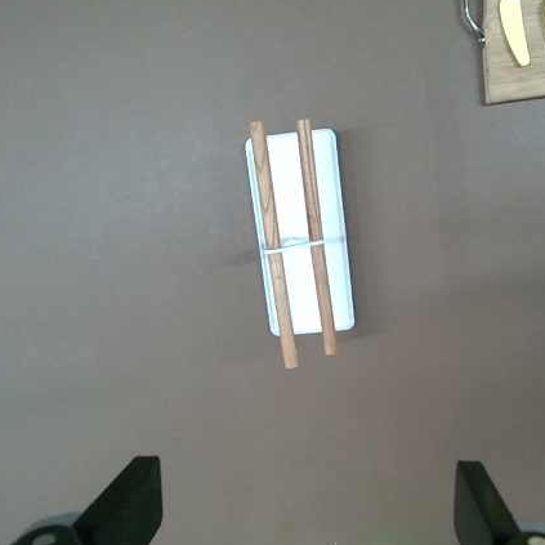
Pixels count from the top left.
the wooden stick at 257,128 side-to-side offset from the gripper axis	6.7 centimetres left
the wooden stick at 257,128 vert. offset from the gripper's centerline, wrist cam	19.5 centimetres up
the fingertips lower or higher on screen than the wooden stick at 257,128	lower
